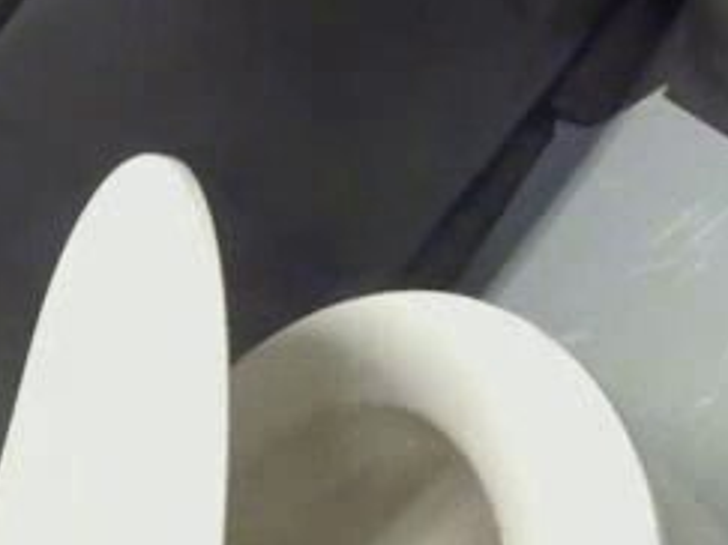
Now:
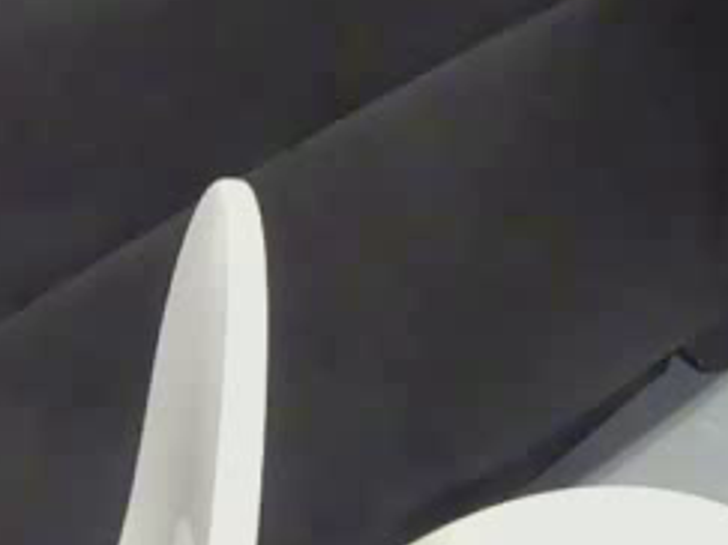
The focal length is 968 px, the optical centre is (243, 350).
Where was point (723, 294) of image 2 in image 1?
[554, 39]
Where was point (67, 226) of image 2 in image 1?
out of view
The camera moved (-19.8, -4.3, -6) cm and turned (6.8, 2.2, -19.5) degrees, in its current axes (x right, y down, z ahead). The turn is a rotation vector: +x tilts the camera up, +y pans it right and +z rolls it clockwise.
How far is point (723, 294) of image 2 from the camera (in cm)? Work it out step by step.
Same point in image 1: (554, 39)
Lens distortion: too large to triangulate
Estimated depth ≈ 104.8 cm
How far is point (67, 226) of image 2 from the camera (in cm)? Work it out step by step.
Same point in image 1: out of view, so can't triangulate
Estimated depth ≈ 83.3 cm
